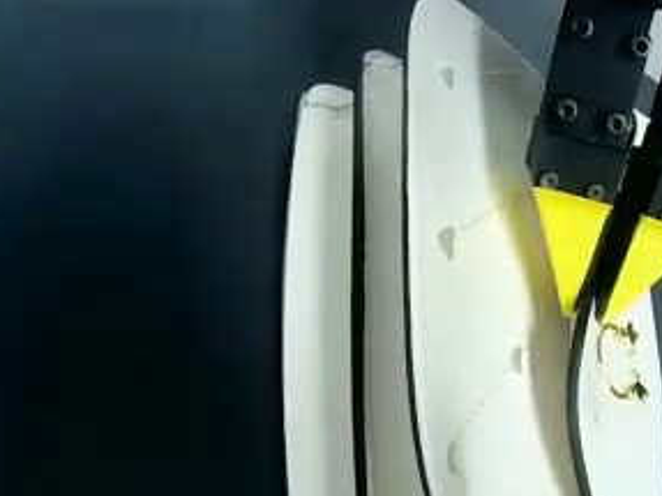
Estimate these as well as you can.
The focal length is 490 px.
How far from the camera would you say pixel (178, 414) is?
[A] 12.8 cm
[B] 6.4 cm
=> [A]
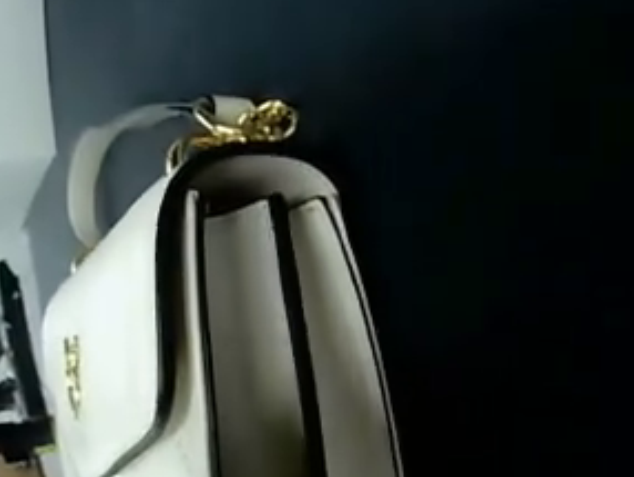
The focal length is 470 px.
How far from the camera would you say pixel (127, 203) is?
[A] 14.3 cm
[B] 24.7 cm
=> [B]
